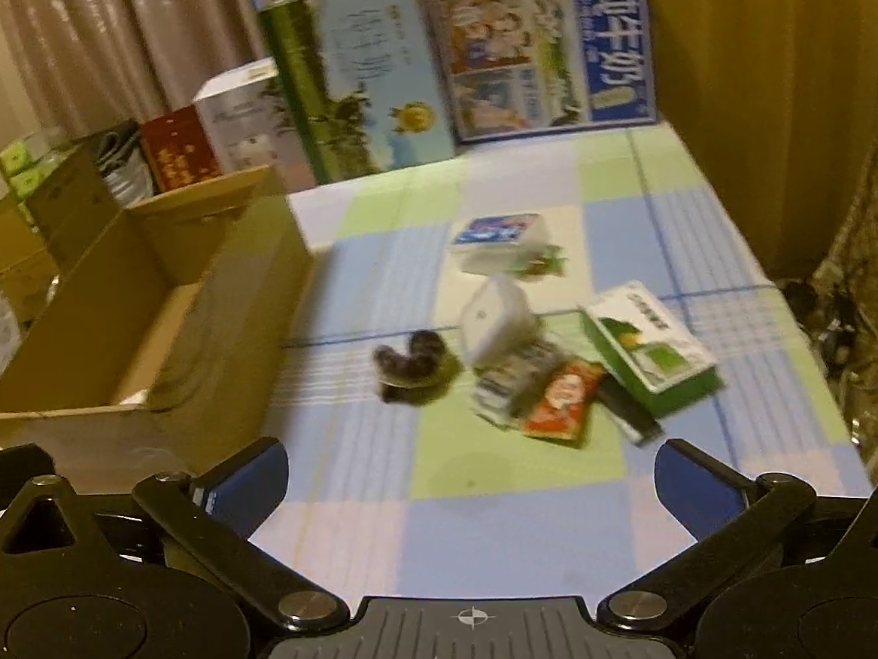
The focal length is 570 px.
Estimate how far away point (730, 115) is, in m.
0.814
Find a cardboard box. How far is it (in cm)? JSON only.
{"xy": [182, 376], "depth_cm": 35.0}
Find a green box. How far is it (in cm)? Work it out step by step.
Location: (642, 343)
Edge pixels: (615, 376), (680, 321)
Apparent size = √((680 - 615)² + (376 - 321)²) = 85 px
Actual size ≈ 6.5 cm
Depth = focal length × actual size / apparent size = 570 × 6.5 / 85 = 43.6 cm
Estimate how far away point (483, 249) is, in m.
0.530
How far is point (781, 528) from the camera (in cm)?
7.0
